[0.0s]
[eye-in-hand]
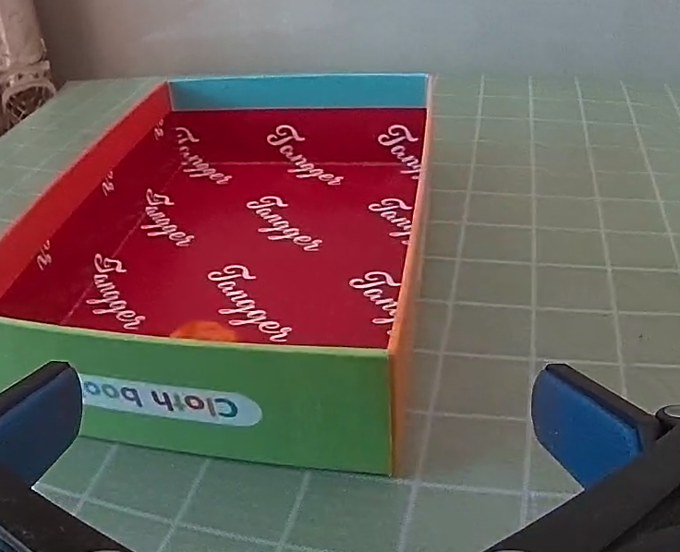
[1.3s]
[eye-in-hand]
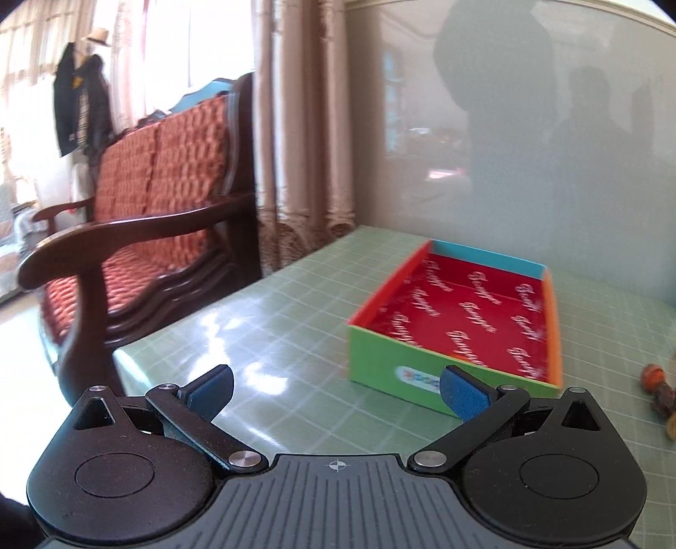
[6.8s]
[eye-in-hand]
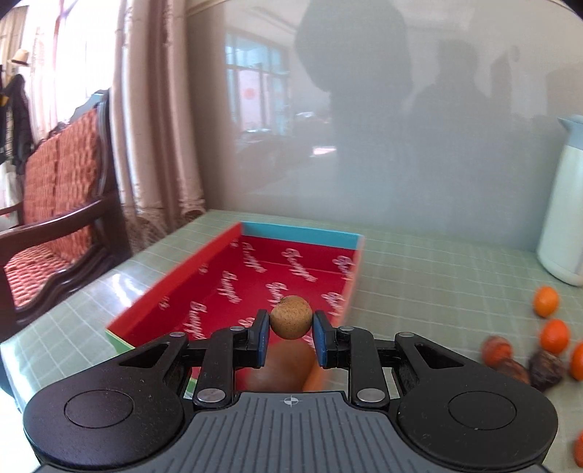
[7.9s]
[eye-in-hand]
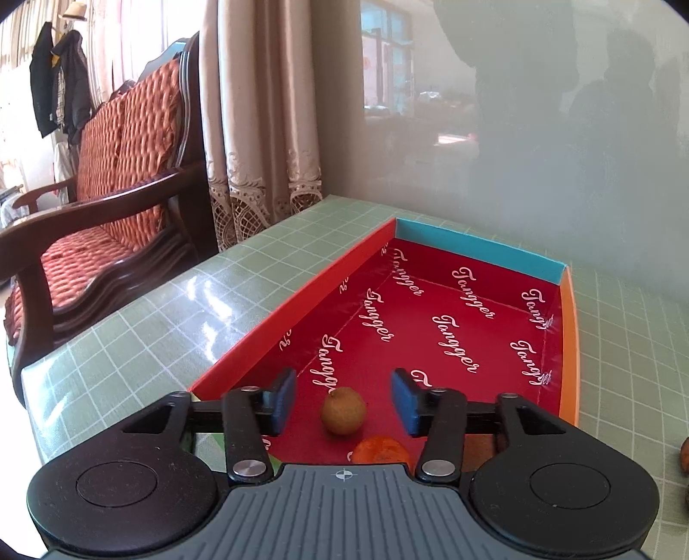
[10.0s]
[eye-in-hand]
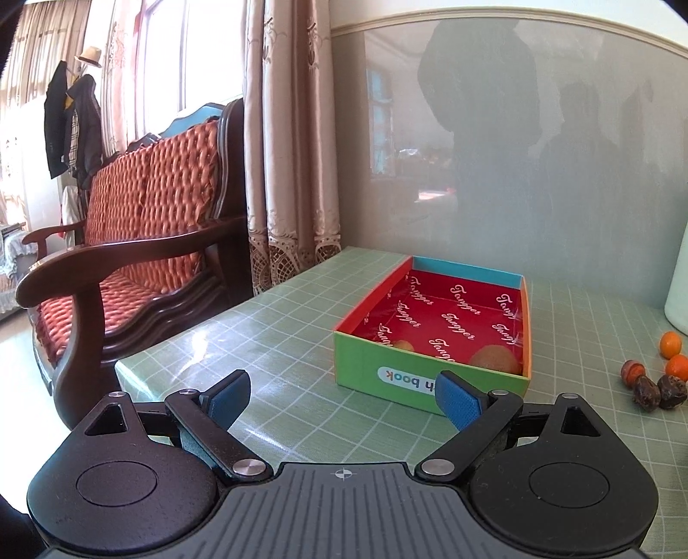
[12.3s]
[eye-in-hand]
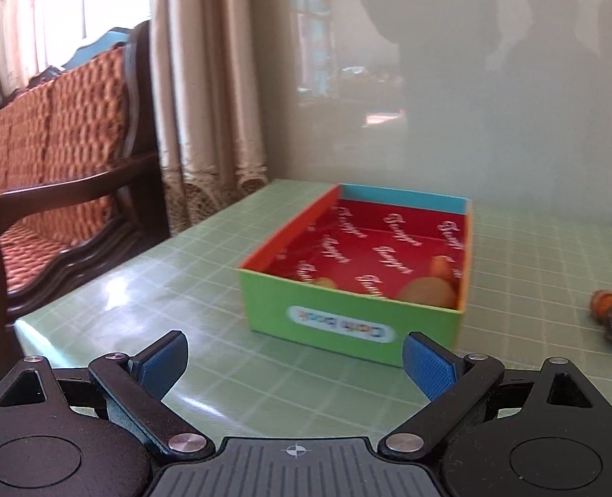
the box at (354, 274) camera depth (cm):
38
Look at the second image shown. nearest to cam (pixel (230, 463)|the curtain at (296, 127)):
pixel (230, 463)
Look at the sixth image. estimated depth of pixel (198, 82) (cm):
62
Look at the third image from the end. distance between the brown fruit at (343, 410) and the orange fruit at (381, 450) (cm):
3
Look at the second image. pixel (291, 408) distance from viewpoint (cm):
24
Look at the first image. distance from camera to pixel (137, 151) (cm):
38
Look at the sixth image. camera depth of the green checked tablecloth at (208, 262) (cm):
42
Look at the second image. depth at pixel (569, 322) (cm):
33
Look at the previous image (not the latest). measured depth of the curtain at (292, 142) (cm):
63
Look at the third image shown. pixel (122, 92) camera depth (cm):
45
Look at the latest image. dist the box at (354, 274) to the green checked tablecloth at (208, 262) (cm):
17
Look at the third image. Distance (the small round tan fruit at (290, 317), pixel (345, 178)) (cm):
43
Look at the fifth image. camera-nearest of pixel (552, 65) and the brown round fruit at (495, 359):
brown round fruit at (495, 359)
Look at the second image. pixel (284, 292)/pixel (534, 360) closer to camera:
pixel (534, 360)
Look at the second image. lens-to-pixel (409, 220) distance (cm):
66
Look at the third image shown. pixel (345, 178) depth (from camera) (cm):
51
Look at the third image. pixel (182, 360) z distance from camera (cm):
8
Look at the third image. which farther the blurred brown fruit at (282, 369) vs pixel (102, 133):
pixel (102, 133)
